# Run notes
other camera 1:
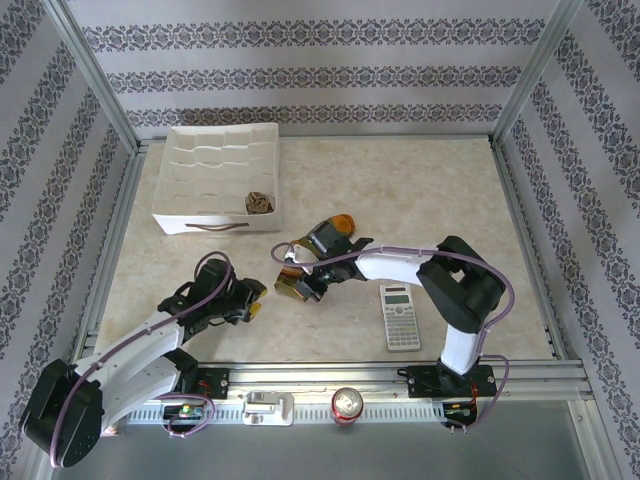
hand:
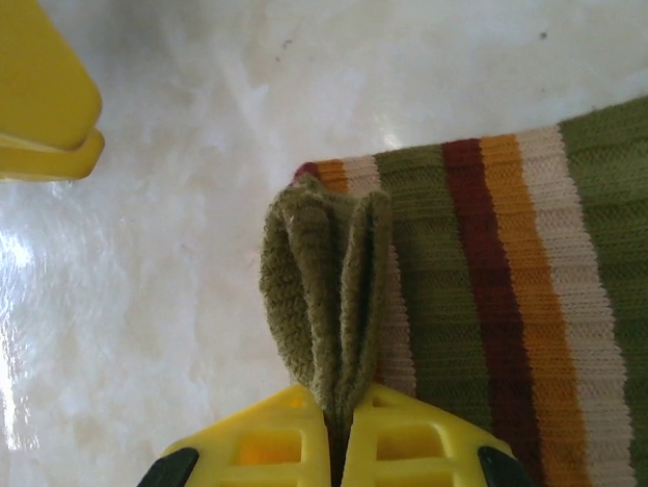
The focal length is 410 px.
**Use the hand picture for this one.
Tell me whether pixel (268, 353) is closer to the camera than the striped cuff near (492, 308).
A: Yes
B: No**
B

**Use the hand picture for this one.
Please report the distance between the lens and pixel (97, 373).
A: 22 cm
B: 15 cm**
B

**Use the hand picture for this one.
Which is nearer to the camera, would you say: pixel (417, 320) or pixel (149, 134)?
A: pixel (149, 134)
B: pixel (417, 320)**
B

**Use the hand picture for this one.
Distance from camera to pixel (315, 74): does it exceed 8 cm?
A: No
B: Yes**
B

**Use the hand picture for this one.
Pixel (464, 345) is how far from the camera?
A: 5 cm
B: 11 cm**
B

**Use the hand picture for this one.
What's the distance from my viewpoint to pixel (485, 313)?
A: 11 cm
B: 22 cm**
A

